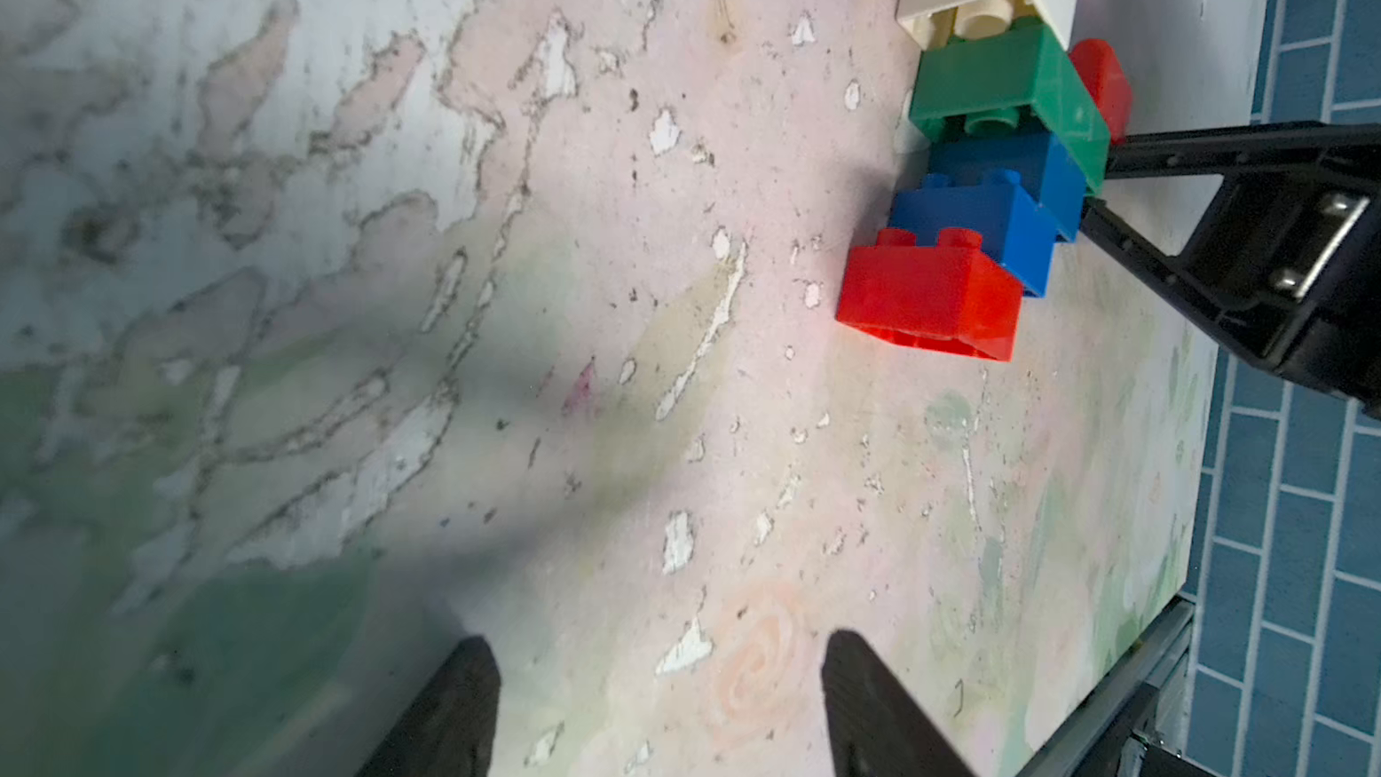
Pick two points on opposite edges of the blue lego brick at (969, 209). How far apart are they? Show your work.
Actual size ≈ 3.8 cm
Edge pixels: (921, 187), (1053, 247)
Apparent size = √((1053 - 921)² + (247 - 187)²) = 145 px
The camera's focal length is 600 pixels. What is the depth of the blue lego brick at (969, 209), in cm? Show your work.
Distance from the camera = focal length × actual size / apparent size = 600 × 3.8 / 145 = 15.7 cm
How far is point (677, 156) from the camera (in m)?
0.114
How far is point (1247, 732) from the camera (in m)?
0.580
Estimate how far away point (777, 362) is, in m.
0.139
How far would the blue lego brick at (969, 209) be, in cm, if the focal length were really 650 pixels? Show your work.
Distance from the camera = focal length × actual size / apparent size = 650 × 3.8 / 145 = 17.0 cm
